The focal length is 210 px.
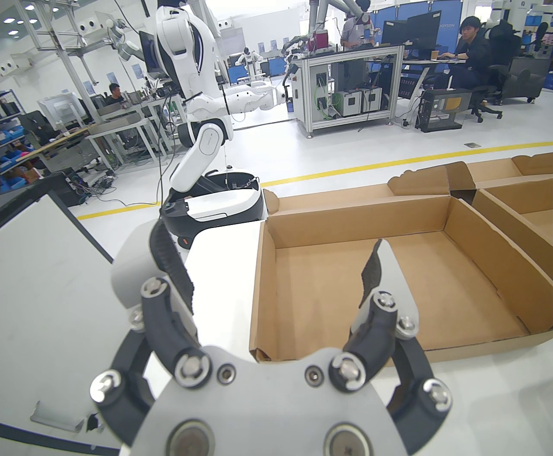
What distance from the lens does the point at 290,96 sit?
3.80 m

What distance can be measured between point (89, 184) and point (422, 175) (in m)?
3.97

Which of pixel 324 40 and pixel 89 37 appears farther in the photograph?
pixel 89 37

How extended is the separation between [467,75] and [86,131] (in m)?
5.30

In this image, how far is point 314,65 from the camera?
7.711ft

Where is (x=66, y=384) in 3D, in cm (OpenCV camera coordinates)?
(-38.2, 28.9, 34.8)

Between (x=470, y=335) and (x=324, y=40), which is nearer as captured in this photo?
(x=470, y=335)

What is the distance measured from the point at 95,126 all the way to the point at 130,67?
2182 millimetres

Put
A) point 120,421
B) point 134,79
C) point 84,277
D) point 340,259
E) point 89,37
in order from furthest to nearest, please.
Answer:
point 134,79
point 89,37
point 84,277
point 340,259
point 120,421

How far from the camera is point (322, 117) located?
9.096 ft

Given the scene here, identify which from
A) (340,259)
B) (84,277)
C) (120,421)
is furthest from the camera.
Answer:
(84,277)

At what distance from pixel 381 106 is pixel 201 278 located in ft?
11.17

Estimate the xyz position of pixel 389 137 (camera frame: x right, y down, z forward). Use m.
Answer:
(1.429, -1.113, 2.402)

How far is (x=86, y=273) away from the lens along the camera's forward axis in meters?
0.43

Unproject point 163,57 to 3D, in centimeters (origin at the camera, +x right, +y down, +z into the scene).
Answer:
(-45.3, -74.3, 83.7)

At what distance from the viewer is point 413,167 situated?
73.47 inches

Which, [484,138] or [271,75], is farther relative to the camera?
[271,75]

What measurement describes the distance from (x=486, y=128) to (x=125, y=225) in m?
4.18

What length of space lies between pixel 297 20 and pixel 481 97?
3.73 metres

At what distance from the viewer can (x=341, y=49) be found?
255.5cm

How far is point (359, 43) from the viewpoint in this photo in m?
2.55

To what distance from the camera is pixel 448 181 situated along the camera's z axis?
1.080 ft

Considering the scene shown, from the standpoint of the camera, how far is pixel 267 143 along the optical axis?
9.442ft
